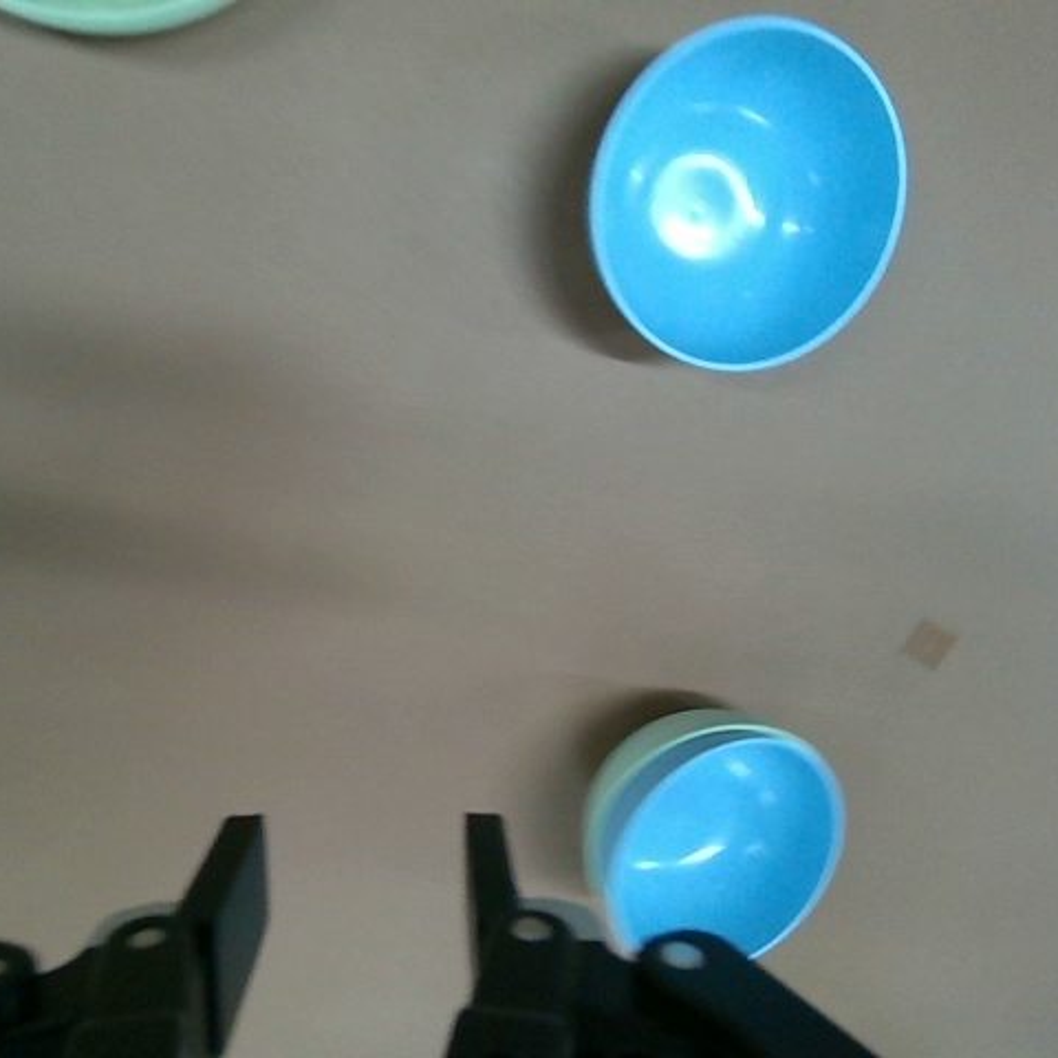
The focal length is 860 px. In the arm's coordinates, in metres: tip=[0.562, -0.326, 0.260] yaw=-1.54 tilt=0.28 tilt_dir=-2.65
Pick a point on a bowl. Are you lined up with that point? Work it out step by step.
Bowl: pixel (748, 186)
Going straight down, the gripper lands at: (327, 489)
Gap right in the picture ≈ 0.195 m
Gap up in the picture ≈ 0.134 m
Picture right, in the arm's axes = (cos(yaw), sin(yaw)) = (cos(-1.54), sin(-1.54)) = (0.031, -1.000)
Picture up, in the arm's axes = (-sin(yaw), cos(yaw)) = (1.000, 0.031)
Move = gap right × picture right + gap up × picture up = 0.195 × (0.031, -1.000) + 0.134 × (1.000, 0.031) = (0.140, -0.191) m
Goal = tip + move = (0.562, -0.326) + (0.140, -0.191) = (0.702, -0.517) m
Distance to move = √(0.140² + (-0.191)²) = 0.237 m
Lined up (within 0.02 m)? 0.237 ≥ 0.02, so no
